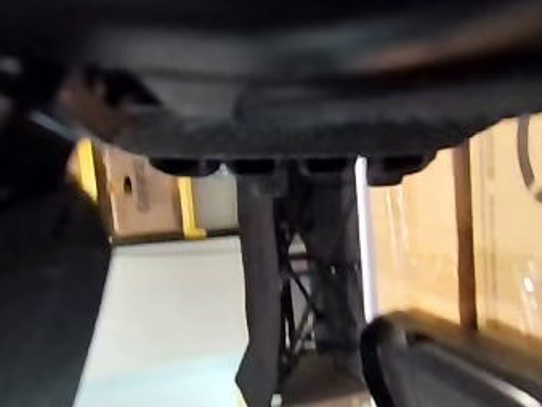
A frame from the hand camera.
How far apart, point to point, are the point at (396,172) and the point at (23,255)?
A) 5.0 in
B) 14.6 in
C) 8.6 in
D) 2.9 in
D)
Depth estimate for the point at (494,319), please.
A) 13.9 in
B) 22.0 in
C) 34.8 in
A)
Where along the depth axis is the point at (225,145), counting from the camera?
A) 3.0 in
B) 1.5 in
A)
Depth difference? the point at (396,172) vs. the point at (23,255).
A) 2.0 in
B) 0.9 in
A)
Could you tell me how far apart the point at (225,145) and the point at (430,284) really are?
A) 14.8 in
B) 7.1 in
A)
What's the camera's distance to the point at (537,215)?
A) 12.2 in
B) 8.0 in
A)
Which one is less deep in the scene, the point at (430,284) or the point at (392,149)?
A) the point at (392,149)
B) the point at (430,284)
A)
